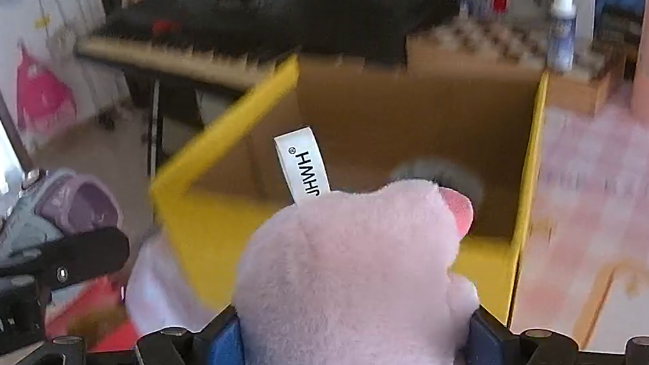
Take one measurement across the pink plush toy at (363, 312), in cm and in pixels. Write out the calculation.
True size ~ 5.7 cm
Endpoints: (235, 304), (470, 320)
Size in pixels = sqrt((470 - 235)**2 + (320 - 304)**2) = 236 px
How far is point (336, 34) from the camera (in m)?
0.747
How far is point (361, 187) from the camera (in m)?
0.471
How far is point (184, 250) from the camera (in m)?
0.335
